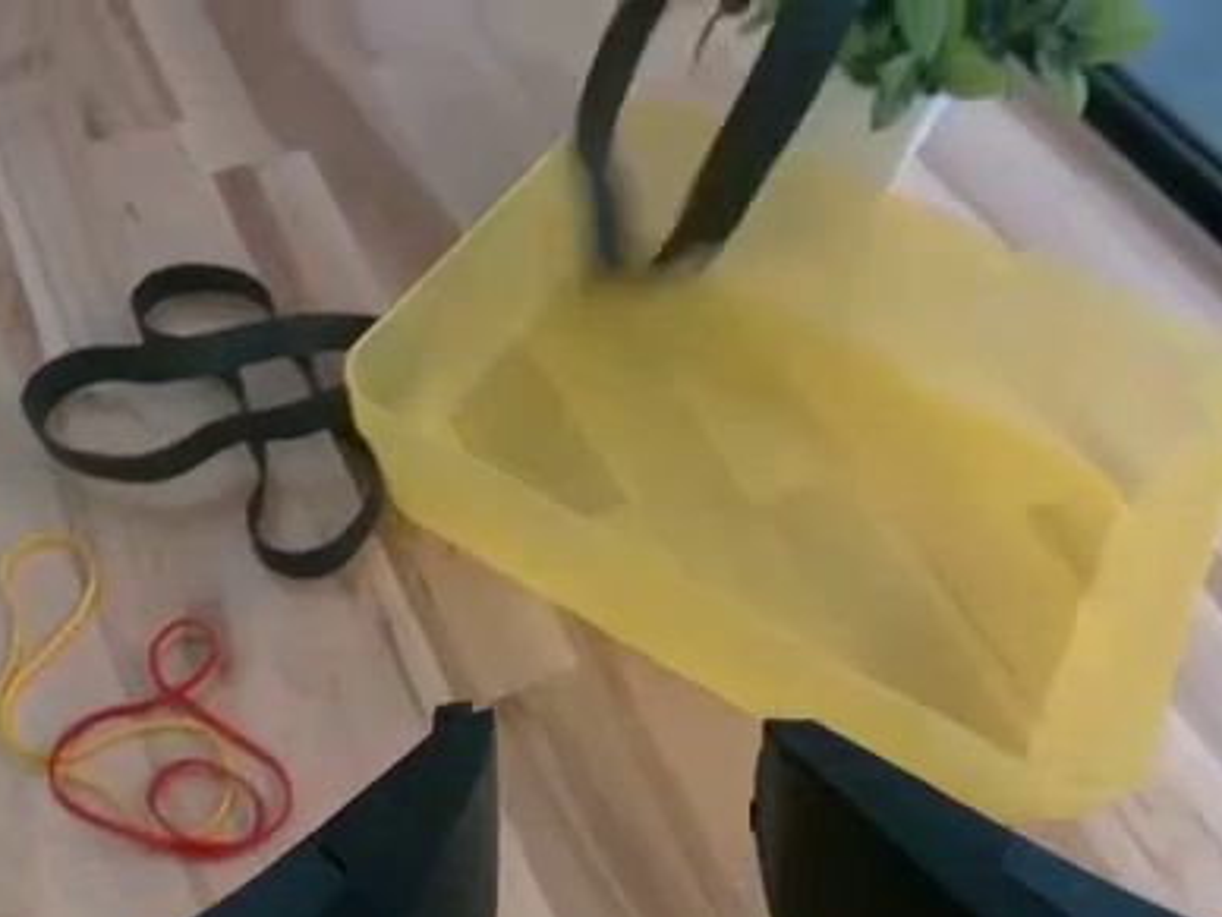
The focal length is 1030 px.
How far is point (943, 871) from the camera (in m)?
0.07
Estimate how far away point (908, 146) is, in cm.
41.9
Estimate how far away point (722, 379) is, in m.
0.41
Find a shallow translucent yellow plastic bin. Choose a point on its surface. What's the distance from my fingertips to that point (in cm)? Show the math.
Where the fingertips would meet: at (640, 744), depth ~ 10.9 cm
Shallow translucent yellow plastic bin: at (848, 458), depth ~ 39.6 cm
Ahead = object depth - fingertip depth = 39.6 - 10.9 = 28.7 cm
Right of the fingertips ~ 10.8 cm
Down from the fingertips ~ -6.1 cm
Straight-line distance = sqrt(ahead**2 + right**2 + down**2) = sqrt(28.7**2 + 10.8**2 + (-6.1)**2) = 31.3 cm
